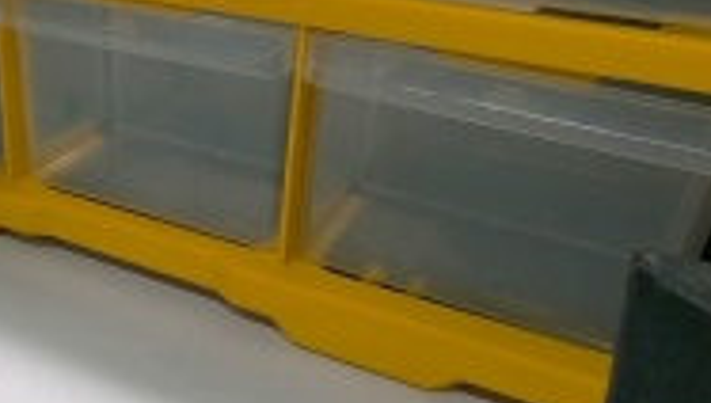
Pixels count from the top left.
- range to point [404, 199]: 10.6 in
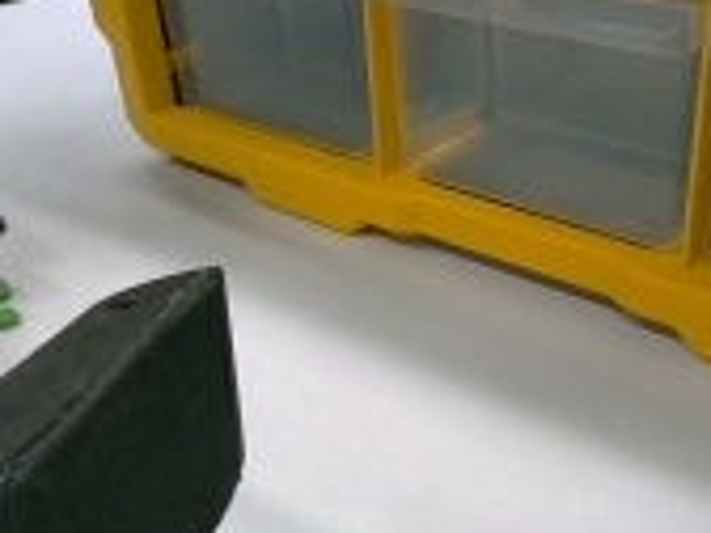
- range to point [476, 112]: 12.1 in
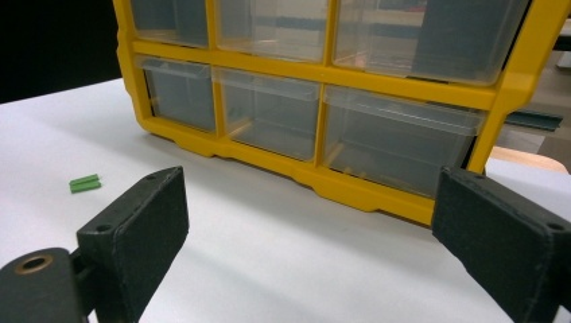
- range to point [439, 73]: 7.9 in
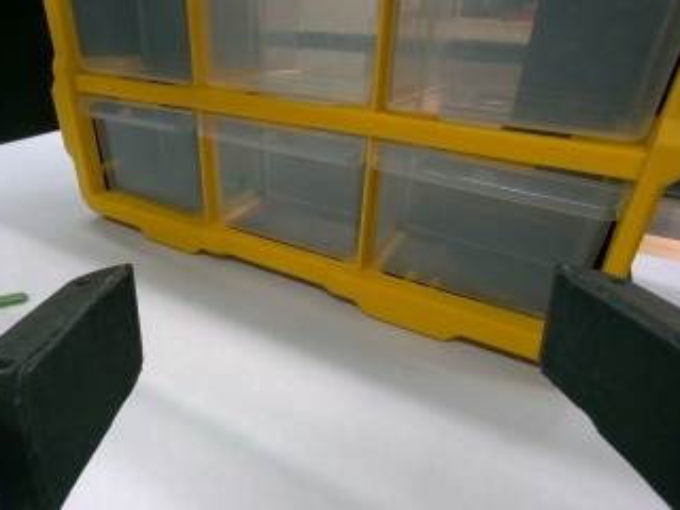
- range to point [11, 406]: 2.2 in
